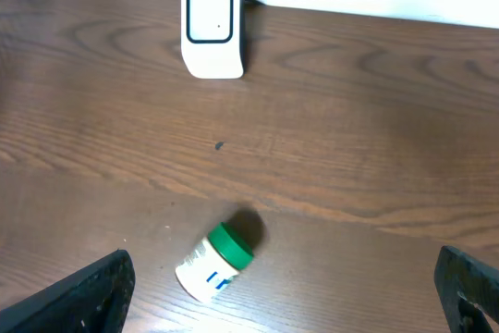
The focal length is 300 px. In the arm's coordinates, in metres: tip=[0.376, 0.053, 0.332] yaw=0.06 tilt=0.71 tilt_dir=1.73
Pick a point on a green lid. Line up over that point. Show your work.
Green lid: pixel (229, 244)
Spot straight below the gripper: (301, 257)
Gap right in the picture ≈ -0.088 m
Gap up in the picture ≈ 0.016 m
Picture right, in the arm's axes = (cos(yaw), sin(yaw)) = (cos(0.06), sin(0.06)) = (0.998, 0.060)
Picture up, in the arm's axes = (-sin(yaw), cos(yaw)) = (-0.060, 0.998)
Move = gap right · picture right + gap up · picture up = -0.088 · (0.998, 0.060) + 0.016 · (-0.060, 0.998) = (-0.089, 0.011) m
Target = tip + move = (0.376, 0.053) + (-0.089, 0.011) = (0.287, 0.064) m
Length of the move = √((-0.089)² + 0.011²) = 0.090 m
Lined up before moving (within 0.02 m)? 0.090 ≥ 0.02, so no
